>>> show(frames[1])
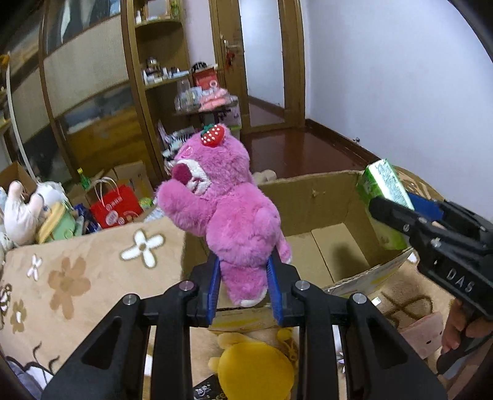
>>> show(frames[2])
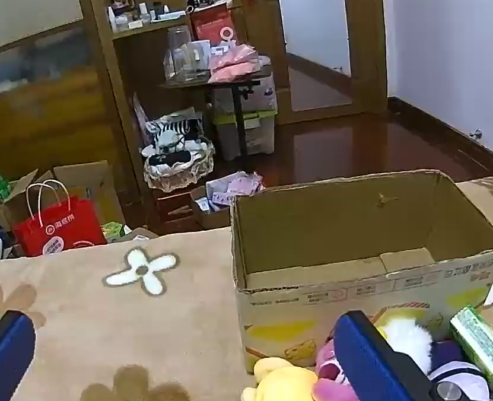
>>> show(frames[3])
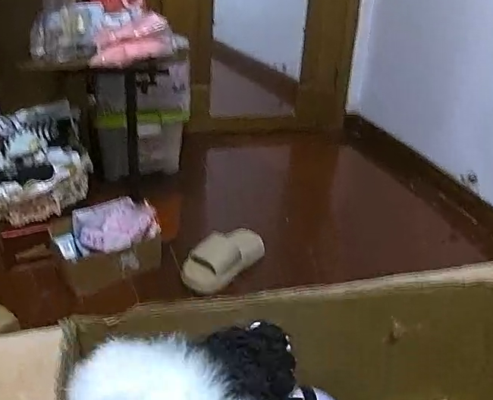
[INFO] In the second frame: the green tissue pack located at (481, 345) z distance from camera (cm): 24.4
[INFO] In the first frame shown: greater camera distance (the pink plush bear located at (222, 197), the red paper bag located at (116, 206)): red paper bag
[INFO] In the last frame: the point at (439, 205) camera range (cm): 162.1
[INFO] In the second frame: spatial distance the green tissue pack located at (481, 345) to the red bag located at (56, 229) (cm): 96.0
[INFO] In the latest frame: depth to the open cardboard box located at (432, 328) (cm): 24.2
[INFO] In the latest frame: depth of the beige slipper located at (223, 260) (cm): 104.2
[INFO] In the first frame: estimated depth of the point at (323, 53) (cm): 126.6
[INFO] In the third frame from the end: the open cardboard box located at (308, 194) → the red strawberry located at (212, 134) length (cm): 18.4
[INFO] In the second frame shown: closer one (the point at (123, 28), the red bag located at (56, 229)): red bag located at (56, 229)
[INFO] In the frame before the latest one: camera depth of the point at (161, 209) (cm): 131.4
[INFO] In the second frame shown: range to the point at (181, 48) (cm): 121.4
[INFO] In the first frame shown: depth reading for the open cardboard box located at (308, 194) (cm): 25.0
